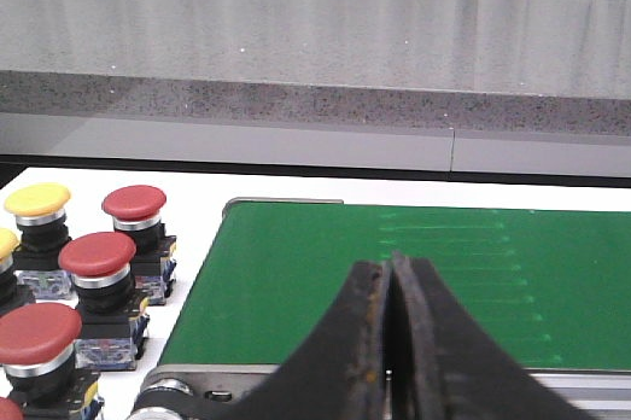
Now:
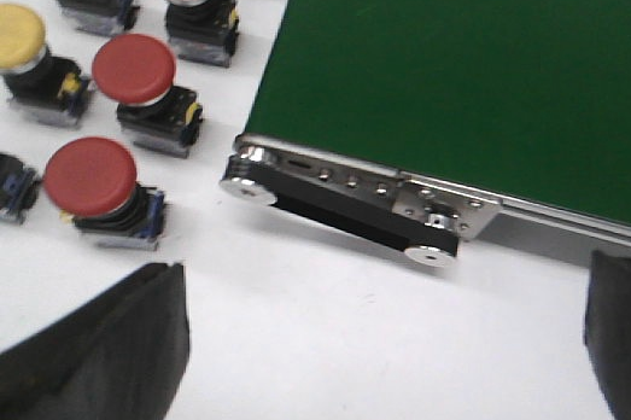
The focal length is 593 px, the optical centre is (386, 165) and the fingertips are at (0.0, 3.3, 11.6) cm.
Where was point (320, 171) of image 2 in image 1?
[241, 396]
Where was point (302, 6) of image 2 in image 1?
[213, 267]
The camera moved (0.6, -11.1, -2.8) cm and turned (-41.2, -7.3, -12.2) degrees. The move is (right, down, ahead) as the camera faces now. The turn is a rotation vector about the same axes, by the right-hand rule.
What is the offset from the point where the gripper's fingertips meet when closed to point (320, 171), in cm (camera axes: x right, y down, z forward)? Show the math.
Match in image 1: (241, 396)
Lens distortion: small
Without the rotation = (241, 396) rotated by (41.2, 7.3, 12.2) degrees = (323, -75)
Parallax in y = -75 - 171 = -246 px
Pixels from centre = -75 - 165 = -240 px
Depth = (focal length * move down - pixels from centre * move ahead) / parallax = (593 * (-11.1) - (-240) * (-2.8)) / (-246) = (-6582.3 - 672) / (-246) = -7254.3 / (-246) = 29.5 cm
Right of the camera = (x - centre x) * depth / focal length = (320 - 386) * 29.5 / 593 = -3.3 cm
Down from the camera = (y - centre y) * depth / focal length = (171 - 165) * 29.5 / 593 = 0.3 cm
From the fingertips = (right, down, depth) - fingertips = (-3.3, 0.3, 29.5) - (0.0, 3.3, 11.6) = (-3.3, -3.0, 17.9) cm
Between the fingers? no
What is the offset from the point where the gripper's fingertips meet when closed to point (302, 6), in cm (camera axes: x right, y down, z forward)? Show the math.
Match in image 1: (213, 267)
Lens distortion: small
Without the rotation = (213, 267) rotated by (41.2, 7.3, 12.2) degrees = (304, -230)
Parallax in y = -230 - 6 = -236 px
Pixels from centre = -230 - 165 = -395 px
Depth = (focal length * move down - pixels from centre * move ahead) / parallax = (593 * (-11.1) - (-395) * (-2.8)) / (-236) = (-6582.3 - 1106) / (-236) = -7688.3 / (-236) = 32.6 cm
Right of the camera = (x - centre x) * depth / focal length = (302 - 386) * 32.6 / 593 = -4.6 cm
Down from the camera = (y - centre y) * depth / focal length = (6 - 165) * 32.6 / 593 = -8.7 cm
From the fingertips = (right, down, depth) - fingertips = (-4.6, -8.7, 32.6) - (0.0, 3.3, 11.6) = (-4.6, -12.0, 21.0) cm
Between the fingers? no
